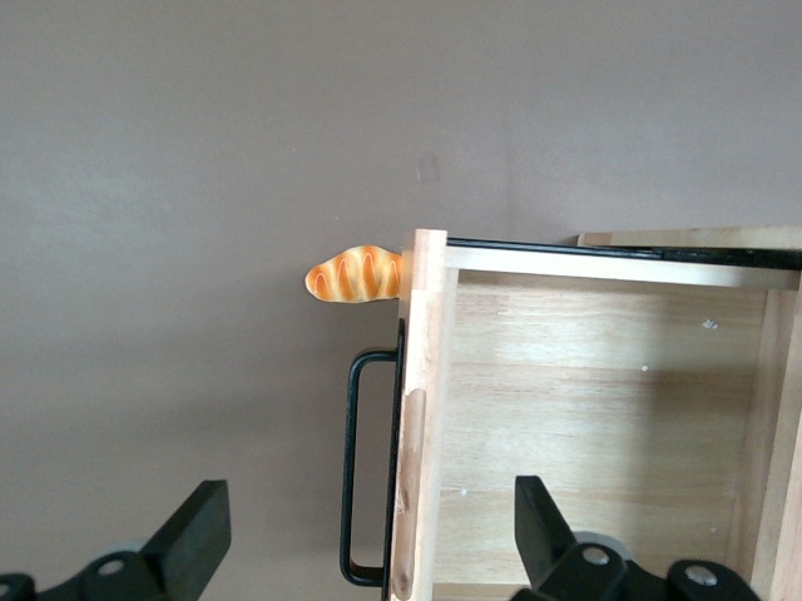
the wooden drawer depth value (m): 0.383
